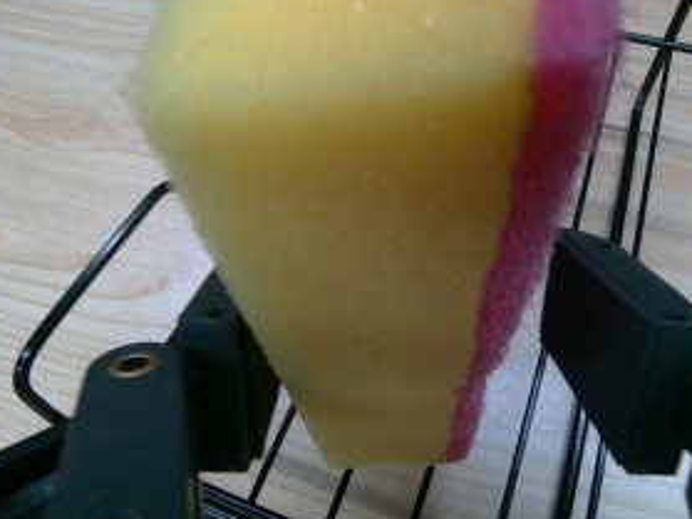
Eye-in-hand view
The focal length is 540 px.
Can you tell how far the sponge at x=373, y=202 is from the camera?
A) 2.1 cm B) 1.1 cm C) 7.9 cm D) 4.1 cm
D) 4.1 cm
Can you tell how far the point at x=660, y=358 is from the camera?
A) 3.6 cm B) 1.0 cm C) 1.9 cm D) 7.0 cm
D) 7.0 cm
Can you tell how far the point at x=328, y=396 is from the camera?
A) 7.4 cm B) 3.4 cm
A) 7.4 cm
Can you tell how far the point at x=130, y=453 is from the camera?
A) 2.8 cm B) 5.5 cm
B) 5.5 cm
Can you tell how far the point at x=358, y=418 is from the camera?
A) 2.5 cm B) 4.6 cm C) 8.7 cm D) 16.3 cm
C) 8.7 cm
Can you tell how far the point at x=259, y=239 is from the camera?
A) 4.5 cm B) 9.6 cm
A) 4.5 cm
